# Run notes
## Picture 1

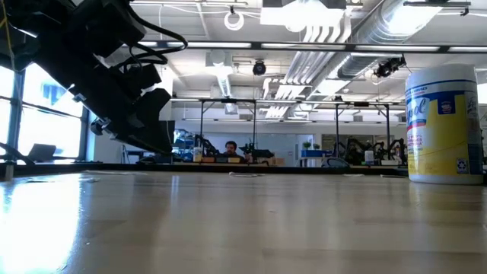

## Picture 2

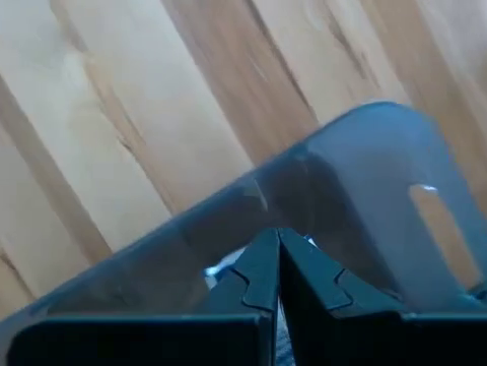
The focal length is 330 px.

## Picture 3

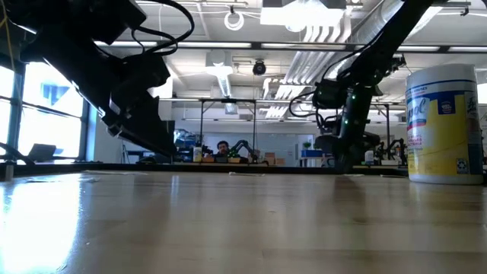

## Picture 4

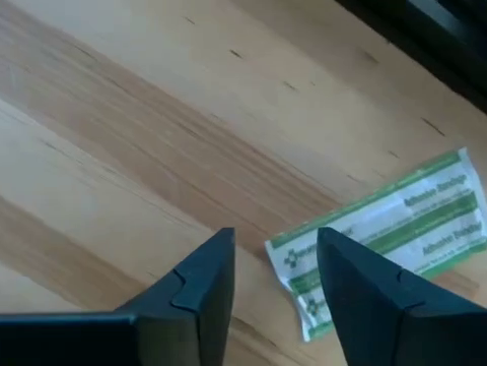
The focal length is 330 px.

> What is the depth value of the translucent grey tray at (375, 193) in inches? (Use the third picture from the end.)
7.8
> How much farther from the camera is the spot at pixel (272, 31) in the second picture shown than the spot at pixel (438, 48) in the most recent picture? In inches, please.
2.5
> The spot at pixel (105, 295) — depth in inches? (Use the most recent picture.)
4.4
